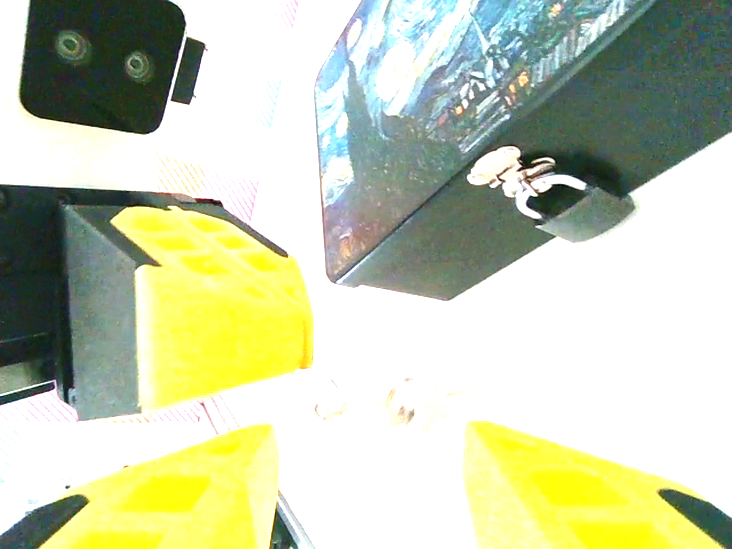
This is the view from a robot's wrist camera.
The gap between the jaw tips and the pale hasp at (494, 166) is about 12.2 cm.
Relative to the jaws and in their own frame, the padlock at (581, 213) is 9.2 cm right, 1.2 cm up and 11.6 cm forward.
